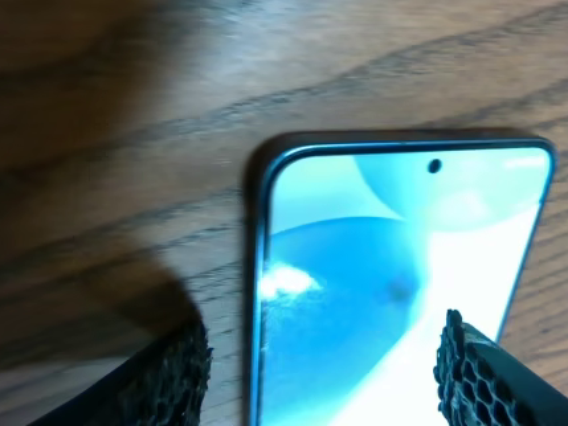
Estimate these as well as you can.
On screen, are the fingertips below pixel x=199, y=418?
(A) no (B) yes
(A)

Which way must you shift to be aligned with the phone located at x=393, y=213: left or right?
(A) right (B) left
(A)

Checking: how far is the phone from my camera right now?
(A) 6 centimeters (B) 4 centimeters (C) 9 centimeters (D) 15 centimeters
(C)

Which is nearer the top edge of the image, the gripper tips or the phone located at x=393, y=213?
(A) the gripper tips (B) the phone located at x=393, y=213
(B)

